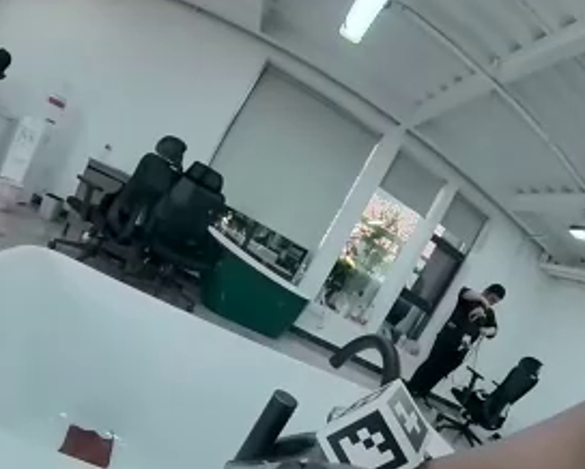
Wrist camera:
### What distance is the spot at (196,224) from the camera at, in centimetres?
Its depth is about 273.8 centimetres.

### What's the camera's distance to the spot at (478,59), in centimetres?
About 223.4 centimetres.

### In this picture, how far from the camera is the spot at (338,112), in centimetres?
It's 370.9 centimetres away.

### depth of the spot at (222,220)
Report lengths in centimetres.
Close to 364.9 centimetres.

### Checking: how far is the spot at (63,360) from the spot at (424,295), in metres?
4.094 metres or so.

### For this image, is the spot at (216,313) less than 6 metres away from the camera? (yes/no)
yes

